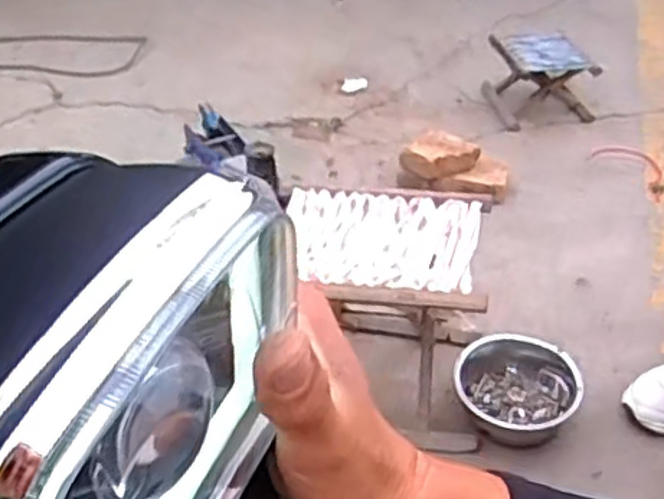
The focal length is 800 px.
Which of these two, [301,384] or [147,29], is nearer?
[301,384]

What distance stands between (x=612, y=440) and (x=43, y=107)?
1574 mm

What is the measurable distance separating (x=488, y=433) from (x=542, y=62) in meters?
1.063

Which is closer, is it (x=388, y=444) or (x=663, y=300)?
(x=388, y=444)

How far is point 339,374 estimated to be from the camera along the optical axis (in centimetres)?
28.7

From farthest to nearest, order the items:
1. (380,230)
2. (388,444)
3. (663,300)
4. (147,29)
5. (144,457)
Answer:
(147,29), (663,300), (380,230), (388,444), (144,457)

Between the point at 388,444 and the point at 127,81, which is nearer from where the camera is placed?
the point at 388,444

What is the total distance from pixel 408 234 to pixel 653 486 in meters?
0.477

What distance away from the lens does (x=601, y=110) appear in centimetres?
191.6

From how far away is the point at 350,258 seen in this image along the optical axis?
1.079 meters

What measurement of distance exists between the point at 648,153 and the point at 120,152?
117.4cm

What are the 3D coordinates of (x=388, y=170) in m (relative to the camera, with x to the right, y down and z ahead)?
(0.124, -0.171, 1.752)

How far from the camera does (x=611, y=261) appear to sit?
1.458 m

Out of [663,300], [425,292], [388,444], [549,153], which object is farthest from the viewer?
[549,153]

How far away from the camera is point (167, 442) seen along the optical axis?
231mm

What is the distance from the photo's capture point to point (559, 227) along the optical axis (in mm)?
1553

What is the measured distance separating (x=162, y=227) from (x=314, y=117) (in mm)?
1732

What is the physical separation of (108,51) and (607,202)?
1409mm

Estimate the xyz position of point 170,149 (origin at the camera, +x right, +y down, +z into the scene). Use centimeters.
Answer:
(-34.8, -21.7, 176.7)

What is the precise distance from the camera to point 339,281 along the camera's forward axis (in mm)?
1039

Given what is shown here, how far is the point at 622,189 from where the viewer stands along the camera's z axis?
1.646 meters

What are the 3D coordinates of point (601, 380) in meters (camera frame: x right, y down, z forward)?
(0.423, 0.204, 1.237)

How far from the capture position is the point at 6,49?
2323 mm
